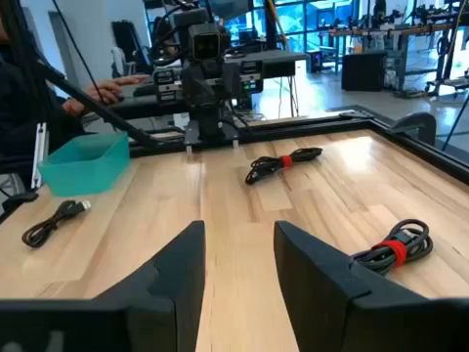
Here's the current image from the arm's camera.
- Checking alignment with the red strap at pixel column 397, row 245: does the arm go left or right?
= right
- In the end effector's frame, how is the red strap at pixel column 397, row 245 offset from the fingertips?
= 17.2 centimeters to the right; 11.7 centimeters down; 17.3 centimeters forward
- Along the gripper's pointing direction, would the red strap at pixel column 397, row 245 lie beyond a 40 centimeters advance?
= no
